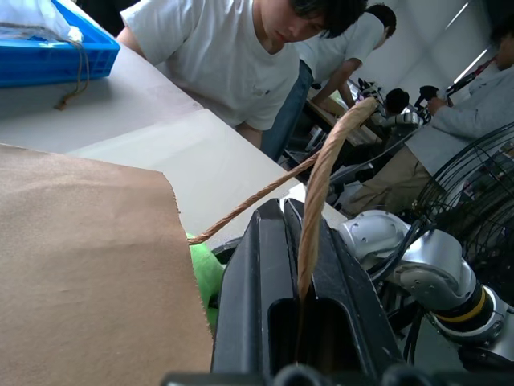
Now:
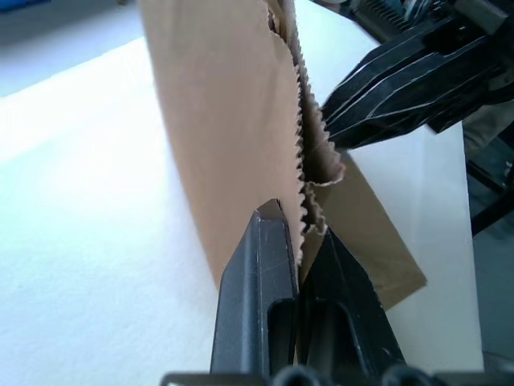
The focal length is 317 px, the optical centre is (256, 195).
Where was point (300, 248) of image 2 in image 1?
moved
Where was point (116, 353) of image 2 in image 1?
out of view
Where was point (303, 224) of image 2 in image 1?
moved
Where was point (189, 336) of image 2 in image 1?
out of view
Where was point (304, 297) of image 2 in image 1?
on the gripper
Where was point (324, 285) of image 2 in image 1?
on the gripper
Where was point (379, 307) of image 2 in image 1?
on the gripper
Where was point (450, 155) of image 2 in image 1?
hidden
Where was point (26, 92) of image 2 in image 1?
out of view
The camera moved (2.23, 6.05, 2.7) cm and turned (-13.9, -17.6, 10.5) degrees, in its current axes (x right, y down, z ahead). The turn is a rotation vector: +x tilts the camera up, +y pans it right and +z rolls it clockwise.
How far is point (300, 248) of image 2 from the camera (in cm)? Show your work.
Match in image 1: it moved, so can't triangulate
Depth ≈ 6.6 cm
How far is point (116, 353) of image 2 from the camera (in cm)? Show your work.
Match in image 1: out of view, so can't triangulate
Depth ≈ 14.9 cm
